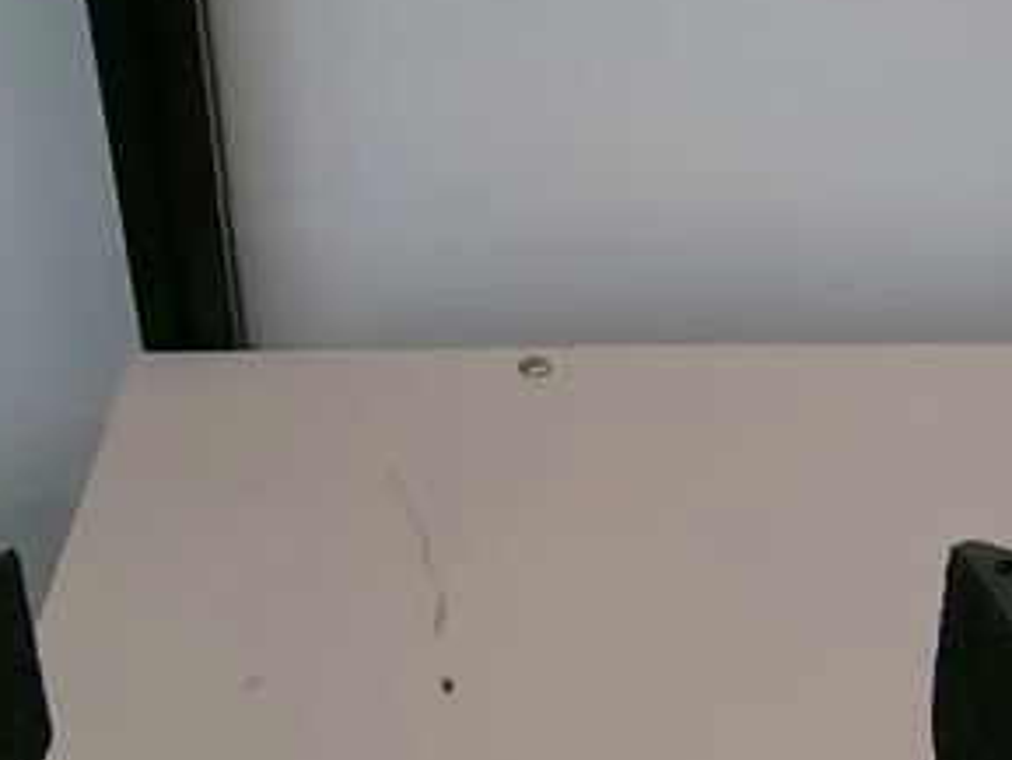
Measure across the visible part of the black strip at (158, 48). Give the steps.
Actual size ≈ 4.1 cm
Endpoints: (96, 57), (204, 42)
Size in pixels = √((204 − 96)² + (57 − 42)²) = 109 px
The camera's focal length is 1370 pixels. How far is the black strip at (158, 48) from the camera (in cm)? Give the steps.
Distance = focal length × actual size / size in pixels = 1370 × 4.1 / 109 = 51.5 cm
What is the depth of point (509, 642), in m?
0.432
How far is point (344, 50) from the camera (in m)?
0.562
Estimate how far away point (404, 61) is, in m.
0.567
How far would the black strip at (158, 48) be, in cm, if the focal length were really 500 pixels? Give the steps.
Distance = focal length × actual size / size in pixels = 500 × 4.1 / 109 = 18.8 cm
